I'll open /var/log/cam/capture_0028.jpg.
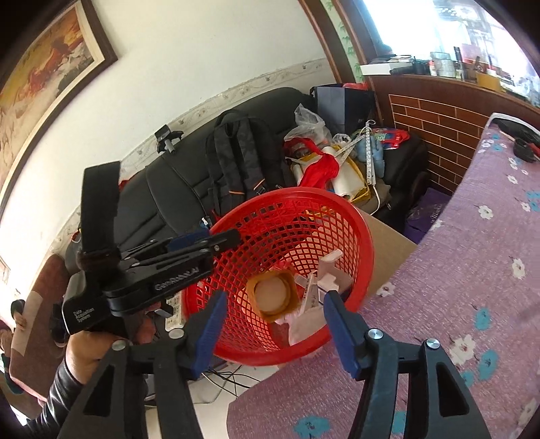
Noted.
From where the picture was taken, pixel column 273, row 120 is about 90.1 centimetres away.
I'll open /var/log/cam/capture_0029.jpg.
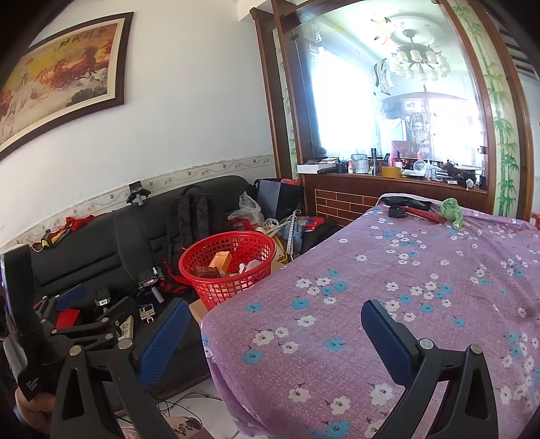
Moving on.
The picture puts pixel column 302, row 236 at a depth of 115.3 centimetres.
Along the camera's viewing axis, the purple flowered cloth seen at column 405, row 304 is 25.7 centimetres out.
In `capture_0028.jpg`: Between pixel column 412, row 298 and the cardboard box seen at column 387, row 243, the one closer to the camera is pixel column 412, row 298.
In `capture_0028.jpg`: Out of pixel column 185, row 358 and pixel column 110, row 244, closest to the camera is pixel column 185, row 358.
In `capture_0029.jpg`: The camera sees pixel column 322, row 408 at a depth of 14.4 centimetres.
